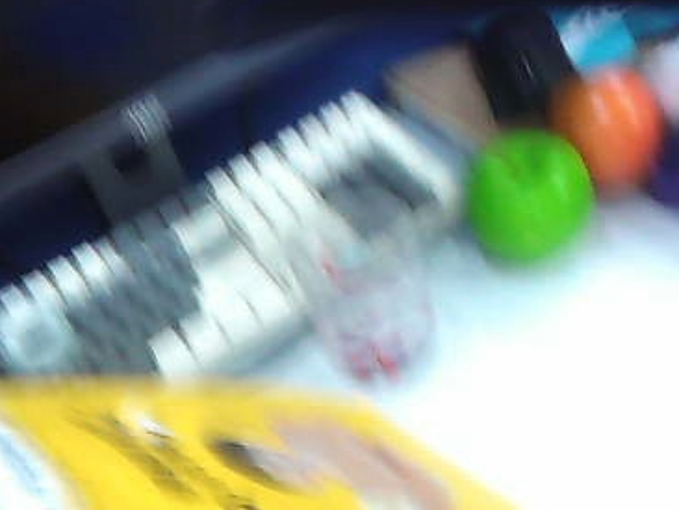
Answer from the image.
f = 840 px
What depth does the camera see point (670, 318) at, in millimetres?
510
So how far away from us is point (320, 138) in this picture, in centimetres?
62.9
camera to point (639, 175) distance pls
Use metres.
0.573
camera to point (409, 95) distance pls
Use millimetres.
702
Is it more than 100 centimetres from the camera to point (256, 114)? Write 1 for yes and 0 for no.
0
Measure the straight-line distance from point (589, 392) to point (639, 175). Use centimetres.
16.9
